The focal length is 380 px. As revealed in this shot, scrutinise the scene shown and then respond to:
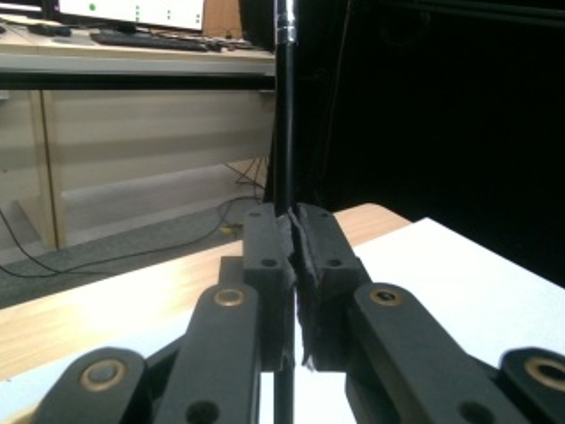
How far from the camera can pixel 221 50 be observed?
1604 millimetres

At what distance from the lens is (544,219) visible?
102.8 centimetres

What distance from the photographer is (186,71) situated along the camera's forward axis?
1070mm

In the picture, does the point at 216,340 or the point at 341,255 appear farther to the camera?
the point at 341,255

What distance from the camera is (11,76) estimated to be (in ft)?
2.381

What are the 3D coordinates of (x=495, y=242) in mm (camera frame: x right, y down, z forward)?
(601, 88, 1139)

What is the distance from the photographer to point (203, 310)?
6.7cm

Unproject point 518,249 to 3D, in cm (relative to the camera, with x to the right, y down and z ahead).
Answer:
(63.7, 10.3, 109.4)

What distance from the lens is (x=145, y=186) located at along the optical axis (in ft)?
5.611

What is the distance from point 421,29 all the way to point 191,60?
0.760 metres

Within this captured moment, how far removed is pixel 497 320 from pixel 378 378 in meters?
0.450

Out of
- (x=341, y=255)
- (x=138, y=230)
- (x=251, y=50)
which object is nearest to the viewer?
(x=341, y=255)

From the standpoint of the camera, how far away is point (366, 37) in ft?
4.520

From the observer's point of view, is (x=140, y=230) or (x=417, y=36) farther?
(x=140, y=230)

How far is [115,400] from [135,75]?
0.995m

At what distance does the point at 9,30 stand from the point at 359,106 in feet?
3.912

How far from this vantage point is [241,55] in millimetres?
1556

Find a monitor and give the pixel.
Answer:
(131,9)
